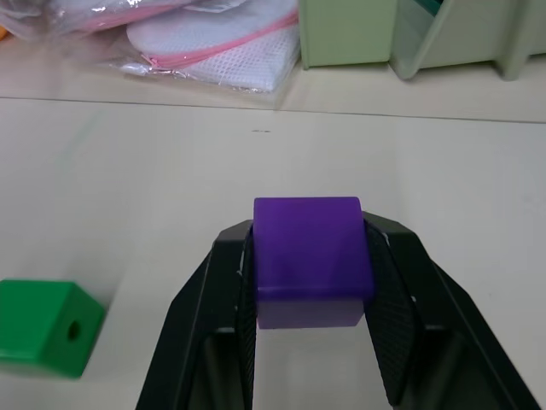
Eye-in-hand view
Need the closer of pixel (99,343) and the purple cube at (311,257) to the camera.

The purple cube at (311,257)

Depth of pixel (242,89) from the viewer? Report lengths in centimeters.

Approx. 29.2 cm

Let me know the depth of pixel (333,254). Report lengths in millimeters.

Approx. 80 mm

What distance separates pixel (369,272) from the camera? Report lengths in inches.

Approx. 3.1 in

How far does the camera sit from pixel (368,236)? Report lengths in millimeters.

Approx. 83 mm

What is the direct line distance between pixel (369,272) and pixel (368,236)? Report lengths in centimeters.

Approx. 0.9 cm

